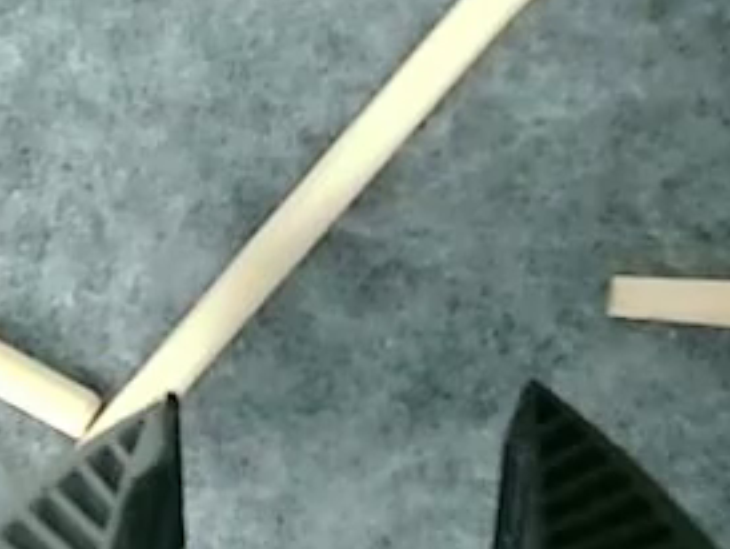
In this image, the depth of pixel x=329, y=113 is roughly 14cm.
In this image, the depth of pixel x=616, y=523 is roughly 11cm.
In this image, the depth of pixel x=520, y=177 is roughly 14cm.
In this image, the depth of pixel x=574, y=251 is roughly 14cm.
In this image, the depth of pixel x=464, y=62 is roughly 13cm.
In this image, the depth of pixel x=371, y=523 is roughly 14cm.
